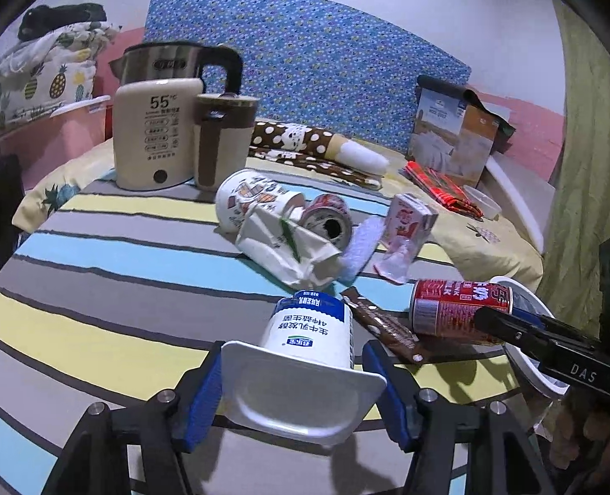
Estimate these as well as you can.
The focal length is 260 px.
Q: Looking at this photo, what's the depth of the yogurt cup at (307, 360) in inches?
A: 3.4 inches.
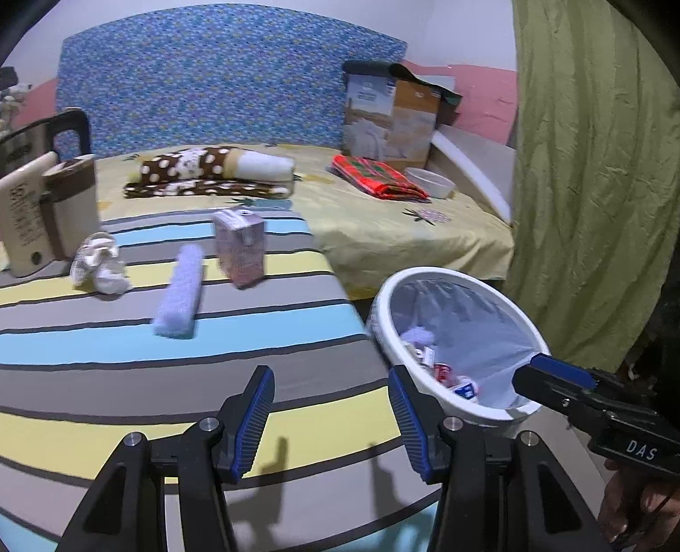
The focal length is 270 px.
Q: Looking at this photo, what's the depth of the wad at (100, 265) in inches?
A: 7.8 inches.
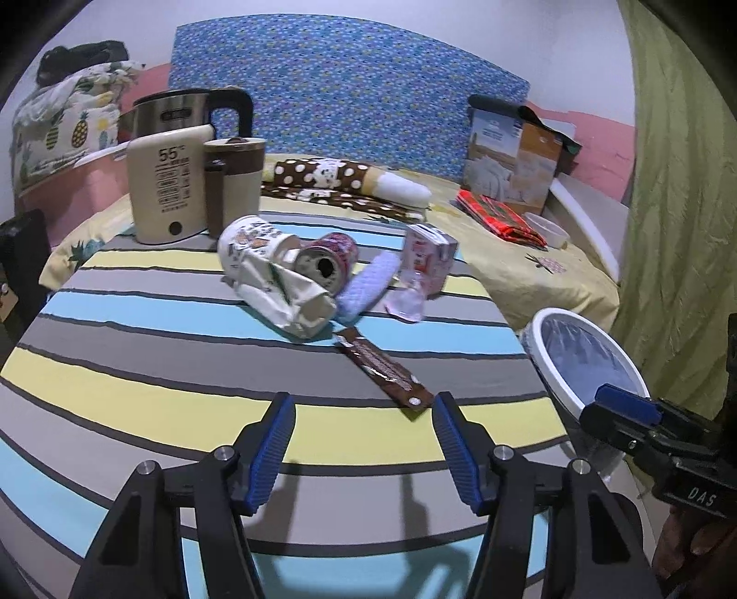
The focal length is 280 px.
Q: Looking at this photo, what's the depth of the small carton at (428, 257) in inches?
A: 11.4 inches.
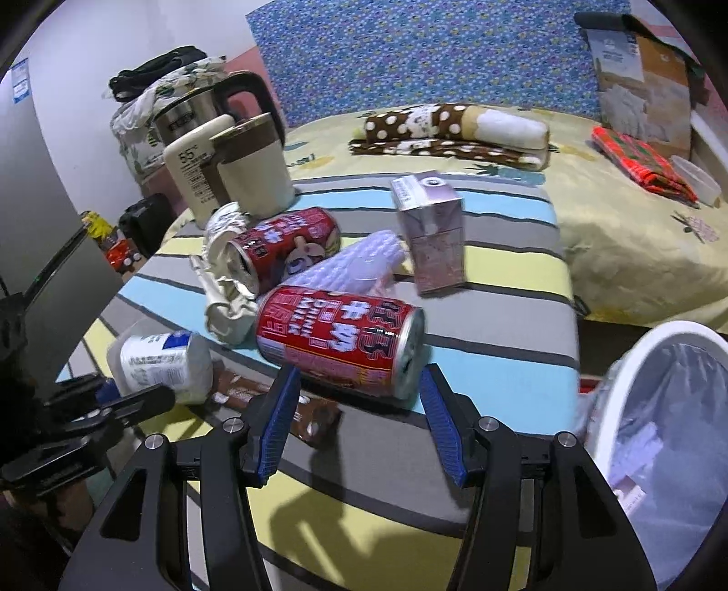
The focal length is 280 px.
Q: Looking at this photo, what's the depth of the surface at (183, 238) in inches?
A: 16.1 inches.
